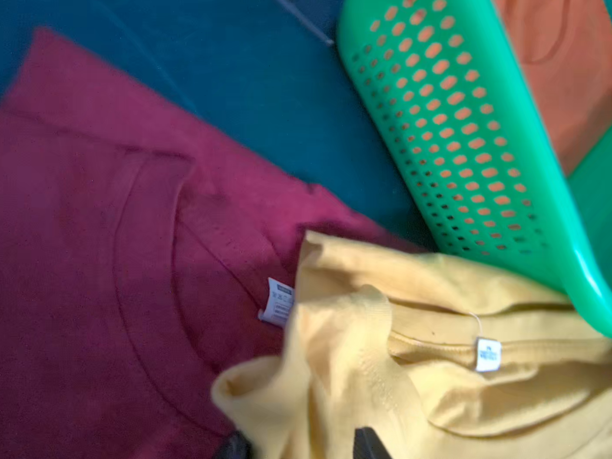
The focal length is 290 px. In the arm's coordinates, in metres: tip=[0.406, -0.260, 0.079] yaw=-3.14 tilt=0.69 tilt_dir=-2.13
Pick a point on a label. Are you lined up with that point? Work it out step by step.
Label: pixel (281, 294)
Going straight down, the gripper lands at: (299, 413)
Error right in the image ≈ 0.007 m (measured in the arm's xy plane; from this camera angle, the point appears left of the landing spot)
Error up in the image ≈ 0.038 m
Image right, in the arm's axes = (cos(yaw), sin(yaw)) = (cos(-3.14), sin(-3.14)) = (-1.000, -0.002)
Image up, in the arm's axes = (-sin(yaw), cos(yaw)) = (0.002, -1.000)
Move = error right × image right + error up × image up = 0.007 × (-1.000, -0.002) + 0.038 × (0.002, -1.000) = (-0.007, -0.038) m
Goal = tip + move = (0.406, -0.260) + (-0.007, -0.038) = (0.399, -0.298) m
Length of the move = √((-0.007)² + (-0.038)²) = 0.039 m
Lined up (within 0.02 m)? 0.039 ≥ 0.02, so no
